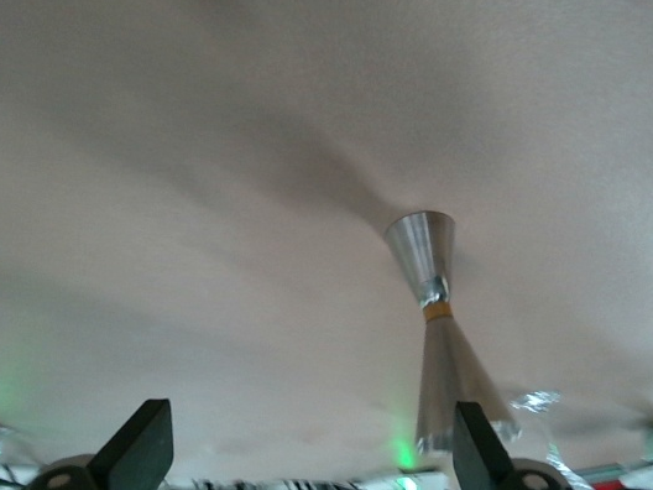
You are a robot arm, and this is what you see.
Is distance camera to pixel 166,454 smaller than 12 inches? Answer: yes
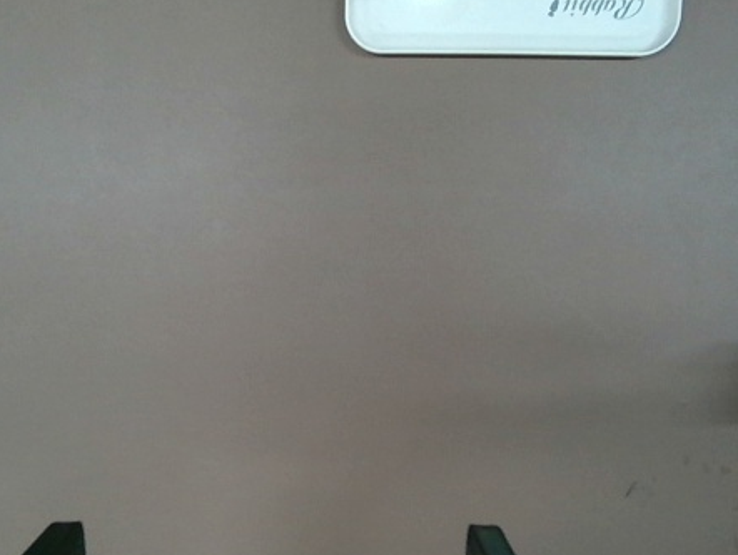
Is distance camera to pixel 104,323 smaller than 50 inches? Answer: yes
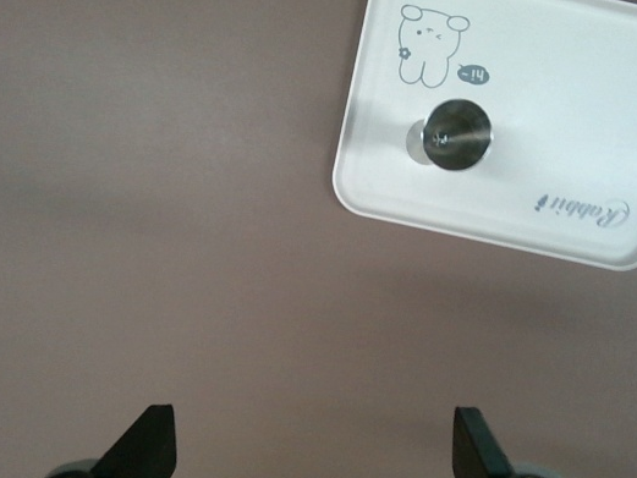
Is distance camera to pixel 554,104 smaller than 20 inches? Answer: yes
